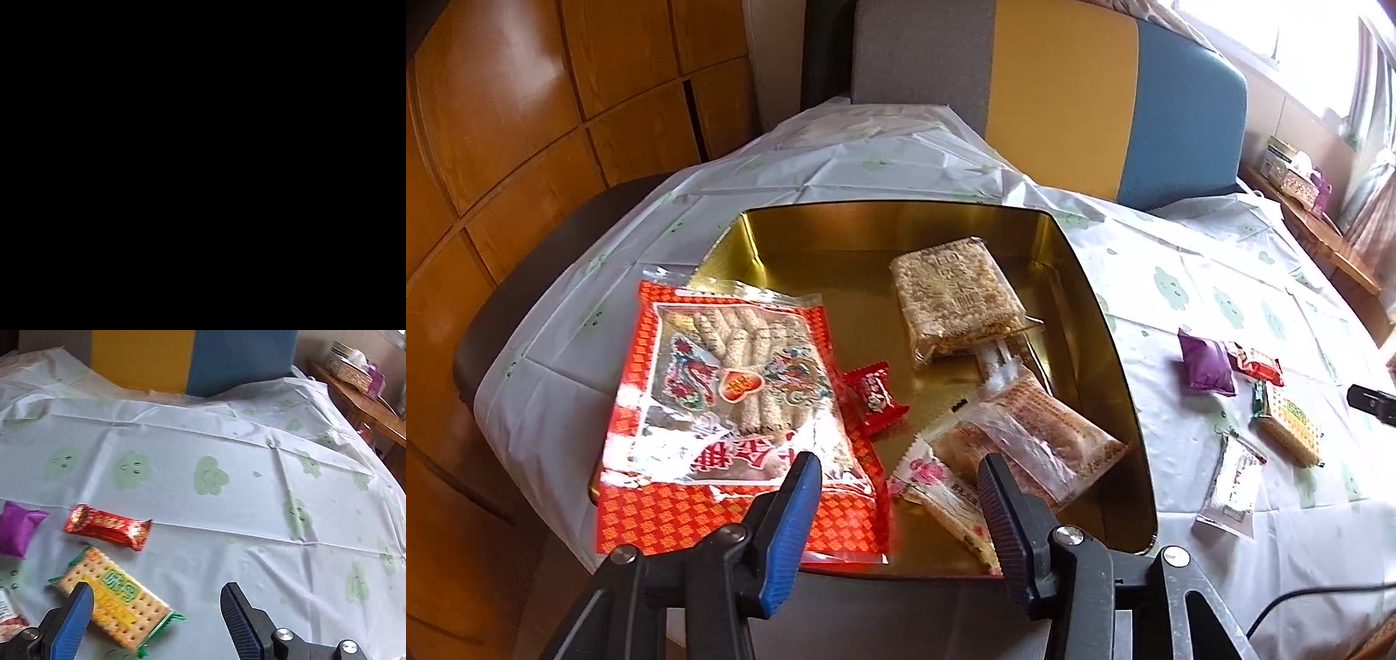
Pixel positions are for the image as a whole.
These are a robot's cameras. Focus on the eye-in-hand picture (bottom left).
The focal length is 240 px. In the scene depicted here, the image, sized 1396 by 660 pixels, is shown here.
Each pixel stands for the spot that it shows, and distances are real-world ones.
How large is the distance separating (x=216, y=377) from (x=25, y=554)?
0.83 m

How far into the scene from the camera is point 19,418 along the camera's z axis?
309 mm

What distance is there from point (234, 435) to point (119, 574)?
0.28m

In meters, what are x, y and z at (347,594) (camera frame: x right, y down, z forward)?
(0.180, 0.110, 0.236)

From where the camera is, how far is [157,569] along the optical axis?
8.30 inches

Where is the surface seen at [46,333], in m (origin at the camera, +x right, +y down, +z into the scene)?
(-0.570, -0.683, 0.656)

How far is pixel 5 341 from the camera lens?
2.207 feet

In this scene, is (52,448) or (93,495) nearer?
(93,495)

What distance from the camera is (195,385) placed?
0.84 m

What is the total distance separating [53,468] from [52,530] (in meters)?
0.10

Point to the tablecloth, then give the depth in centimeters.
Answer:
[241,521], 26.9 centimeters

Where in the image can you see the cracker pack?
(119, 600)

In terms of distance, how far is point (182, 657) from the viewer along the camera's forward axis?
16.3cm

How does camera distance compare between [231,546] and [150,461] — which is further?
[150,461]

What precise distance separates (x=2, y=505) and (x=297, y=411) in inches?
28.21

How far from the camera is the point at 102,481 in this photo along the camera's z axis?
26.4cm

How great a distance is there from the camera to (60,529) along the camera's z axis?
21.0cm

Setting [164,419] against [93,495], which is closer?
[93,495]

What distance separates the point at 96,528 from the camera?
0.690 ft
